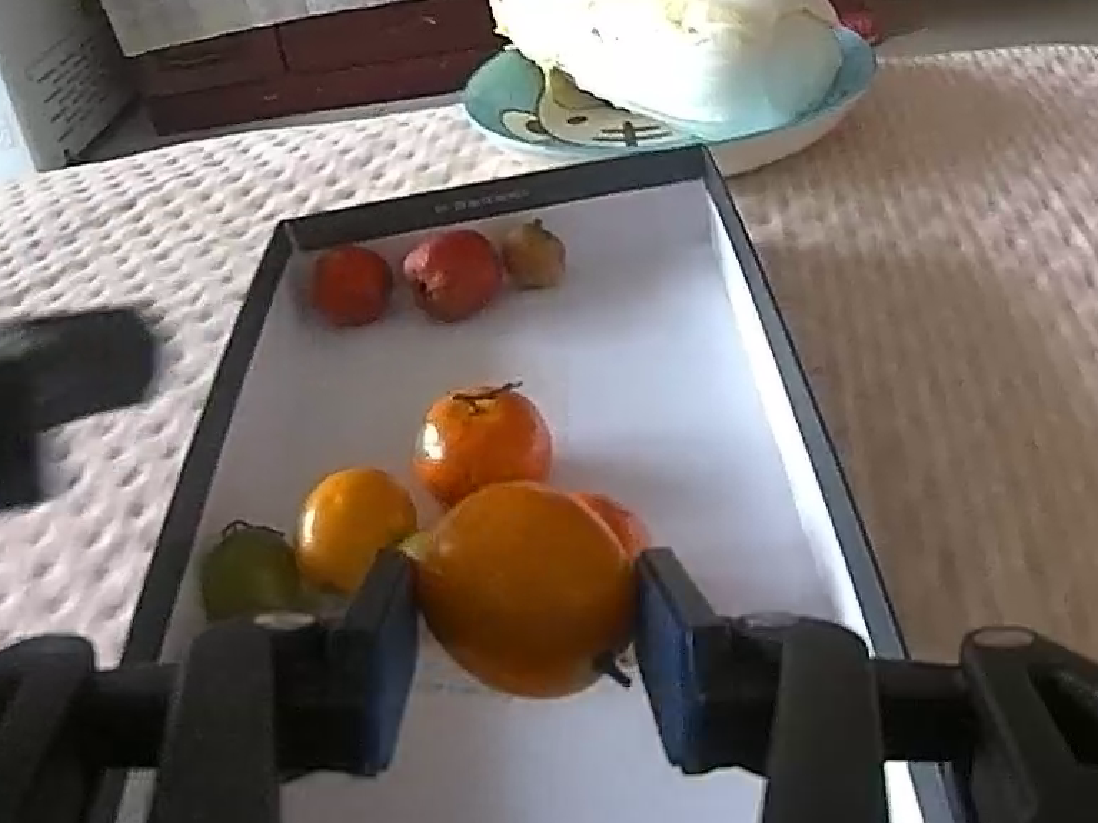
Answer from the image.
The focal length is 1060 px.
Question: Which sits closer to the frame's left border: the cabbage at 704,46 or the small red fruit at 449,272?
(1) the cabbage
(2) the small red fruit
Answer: 2

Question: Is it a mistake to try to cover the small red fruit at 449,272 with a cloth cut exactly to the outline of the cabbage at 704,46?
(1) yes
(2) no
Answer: 2

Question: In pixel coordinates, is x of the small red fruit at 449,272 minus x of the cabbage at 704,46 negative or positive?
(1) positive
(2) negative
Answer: 2

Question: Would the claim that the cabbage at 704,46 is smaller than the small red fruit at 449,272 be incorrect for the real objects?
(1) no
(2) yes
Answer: 2

